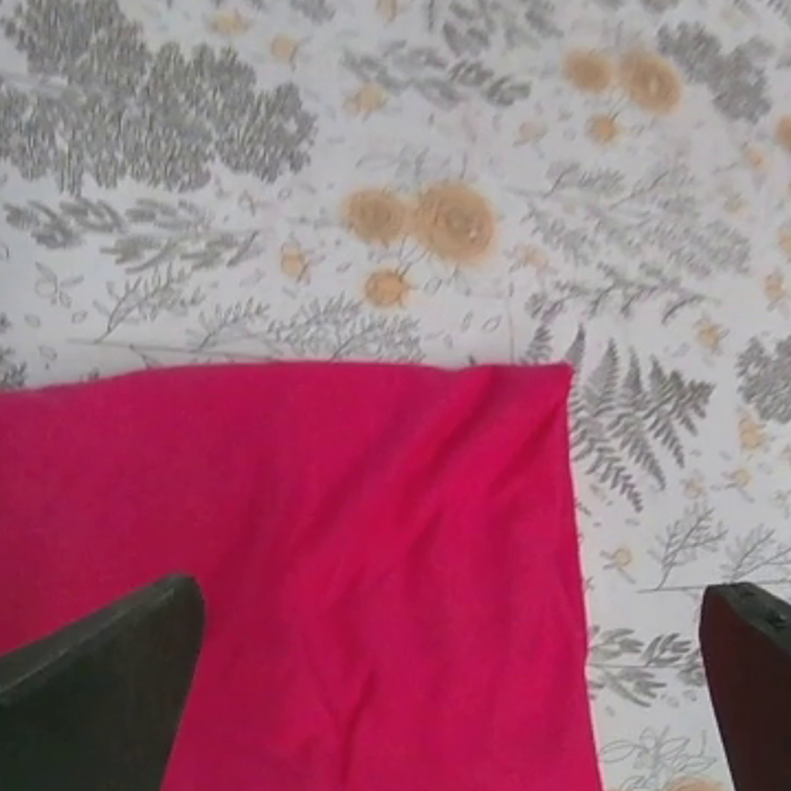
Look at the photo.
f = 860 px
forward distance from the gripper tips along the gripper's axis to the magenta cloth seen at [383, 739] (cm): 6.2
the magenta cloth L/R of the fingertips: left
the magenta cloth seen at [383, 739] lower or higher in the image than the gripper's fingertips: lower
